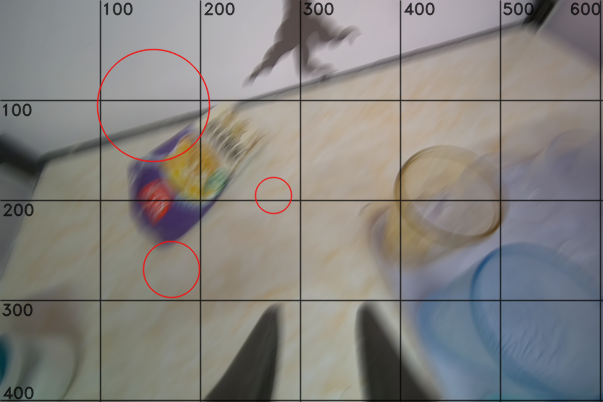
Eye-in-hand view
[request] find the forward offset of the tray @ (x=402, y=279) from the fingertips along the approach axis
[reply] Around 147 mm
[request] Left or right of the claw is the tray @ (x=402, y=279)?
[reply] Right
